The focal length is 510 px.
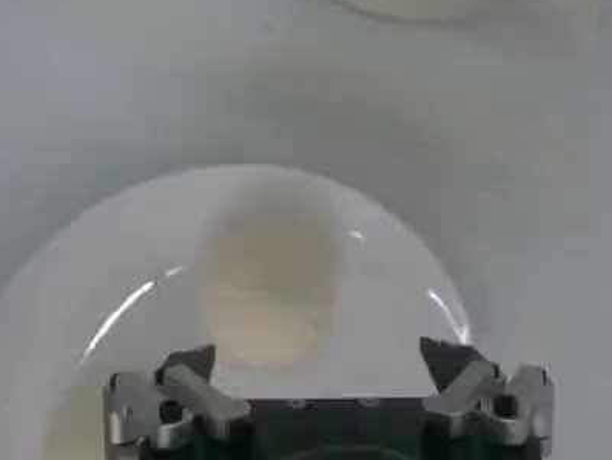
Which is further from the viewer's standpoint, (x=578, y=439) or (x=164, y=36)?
(x=578, y=439)

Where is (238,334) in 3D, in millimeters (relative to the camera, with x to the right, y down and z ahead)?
(-40, 61, 297)

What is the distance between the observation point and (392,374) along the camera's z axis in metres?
0.327

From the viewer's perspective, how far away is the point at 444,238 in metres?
0.346

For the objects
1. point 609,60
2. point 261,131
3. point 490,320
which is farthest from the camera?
point 609,60

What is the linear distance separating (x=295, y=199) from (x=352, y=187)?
0.043m

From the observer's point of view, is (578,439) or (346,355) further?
(578,439)

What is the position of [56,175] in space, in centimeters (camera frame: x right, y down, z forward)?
(-13.3, -2.9, 27.0)

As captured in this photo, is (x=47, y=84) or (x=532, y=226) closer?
(x=47, y=84)

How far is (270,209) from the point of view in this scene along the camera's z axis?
29.8 cm

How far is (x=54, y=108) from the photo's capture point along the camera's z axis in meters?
0.271

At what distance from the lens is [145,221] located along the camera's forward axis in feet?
0.898

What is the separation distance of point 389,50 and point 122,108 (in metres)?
0.173

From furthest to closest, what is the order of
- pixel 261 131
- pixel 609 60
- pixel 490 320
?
pixel 609 60, pixel 490 320, pixel 261 131

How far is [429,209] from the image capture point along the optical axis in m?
0.343

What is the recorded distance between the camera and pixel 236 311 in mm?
297

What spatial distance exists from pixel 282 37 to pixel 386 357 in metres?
0.209

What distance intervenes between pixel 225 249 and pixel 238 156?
2.18 inches

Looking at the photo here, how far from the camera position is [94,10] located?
28.1 cm

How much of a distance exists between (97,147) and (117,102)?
2.8 centimetres

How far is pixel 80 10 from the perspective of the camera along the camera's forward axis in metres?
0.278

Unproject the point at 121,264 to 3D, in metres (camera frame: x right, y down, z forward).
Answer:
(-0.100, 0.019, 0.273)

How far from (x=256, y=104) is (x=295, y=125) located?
0.027 meters
